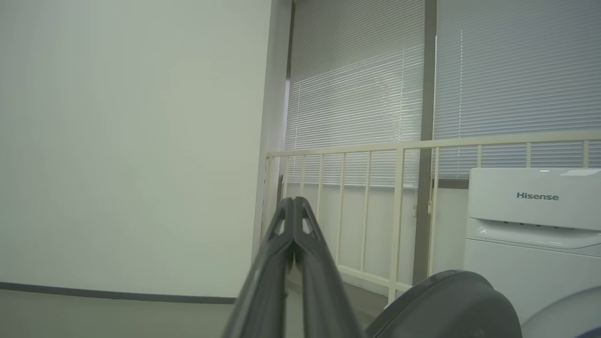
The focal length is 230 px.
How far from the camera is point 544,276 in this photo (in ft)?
1.098
